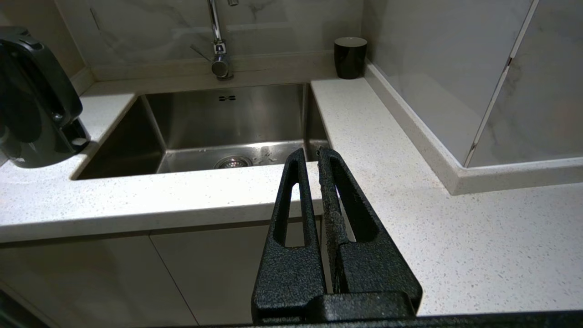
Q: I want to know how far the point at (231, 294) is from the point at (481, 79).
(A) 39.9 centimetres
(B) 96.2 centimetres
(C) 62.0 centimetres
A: (C) 62.0 centimetres
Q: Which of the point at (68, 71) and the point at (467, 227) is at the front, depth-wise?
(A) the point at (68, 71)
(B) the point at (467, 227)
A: (B) the point at (467, 227)
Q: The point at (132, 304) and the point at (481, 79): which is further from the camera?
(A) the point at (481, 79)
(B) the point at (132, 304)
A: (B) the point at (132, 304)
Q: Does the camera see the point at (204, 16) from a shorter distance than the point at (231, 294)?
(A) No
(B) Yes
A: (A) No
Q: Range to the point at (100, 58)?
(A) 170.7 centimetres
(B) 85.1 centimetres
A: (B) 85.1 centimetres
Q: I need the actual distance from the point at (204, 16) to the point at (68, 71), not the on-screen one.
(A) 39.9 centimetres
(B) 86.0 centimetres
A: (A) 39.9 centimetres
